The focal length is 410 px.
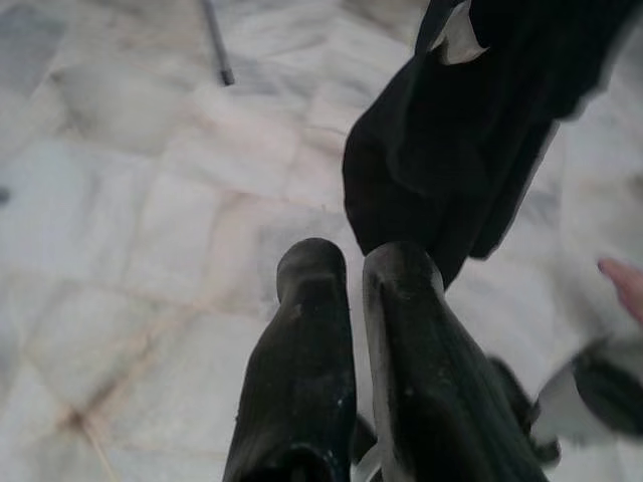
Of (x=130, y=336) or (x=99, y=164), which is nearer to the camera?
(x=130, y=336)

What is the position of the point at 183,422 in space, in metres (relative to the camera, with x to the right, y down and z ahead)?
(-0.222, 0.286, 0.639)

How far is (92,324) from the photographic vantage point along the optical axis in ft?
2.20

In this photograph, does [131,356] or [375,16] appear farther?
[375,16]

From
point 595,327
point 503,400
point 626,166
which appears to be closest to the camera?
point 503,400

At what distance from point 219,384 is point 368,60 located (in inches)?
30.45

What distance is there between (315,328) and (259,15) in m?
1.09

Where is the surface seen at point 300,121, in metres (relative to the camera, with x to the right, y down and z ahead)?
(-0.052, -0.257, 0.884)

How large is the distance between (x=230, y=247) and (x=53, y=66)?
569 mm

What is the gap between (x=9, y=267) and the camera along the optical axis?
692 mm

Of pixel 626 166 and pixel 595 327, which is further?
pixel 626 166

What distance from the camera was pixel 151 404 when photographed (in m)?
0.64

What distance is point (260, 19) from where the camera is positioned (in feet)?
3.21

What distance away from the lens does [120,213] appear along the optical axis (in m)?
0.76

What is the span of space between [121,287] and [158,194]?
0.636 ft

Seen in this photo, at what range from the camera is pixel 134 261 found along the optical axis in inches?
28.44

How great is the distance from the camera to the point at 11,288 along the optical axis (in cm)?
67.7

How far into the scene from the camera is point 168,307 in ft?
2.30

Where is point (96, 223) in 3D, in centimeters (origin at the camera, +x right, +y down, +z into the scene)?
(-41.9, -3.1, 74.8)

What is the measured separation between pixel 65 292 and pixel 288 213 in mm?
408

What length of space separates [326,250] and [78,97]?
95.8 centimetres

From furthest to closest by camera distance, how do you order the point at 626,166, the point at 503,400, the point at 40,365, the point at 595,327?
the point at 626,166, the point at 595,327, the point at 40,365, the point at 503,400

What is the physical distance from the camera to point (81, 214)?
754mm
